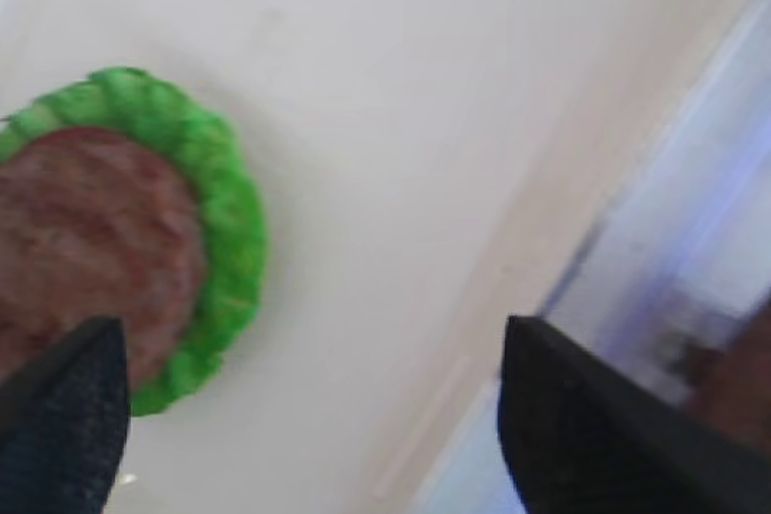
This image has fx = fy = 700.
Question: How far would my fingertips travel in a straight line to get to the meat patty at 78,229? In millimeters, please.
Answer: 140

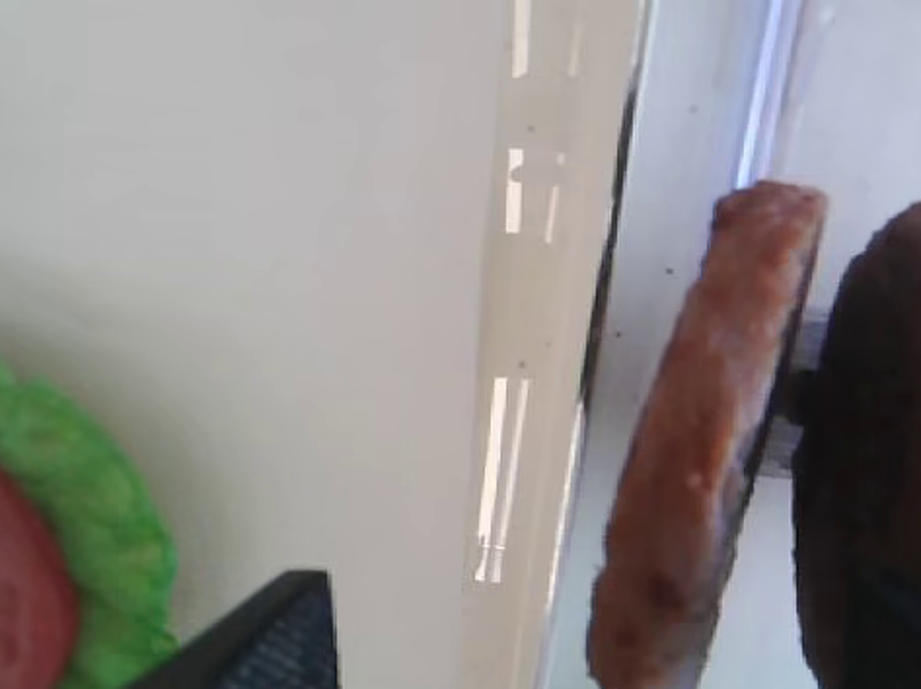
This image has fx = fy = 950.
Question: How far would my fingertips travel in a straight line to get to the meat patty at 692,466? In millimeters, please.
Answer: 26

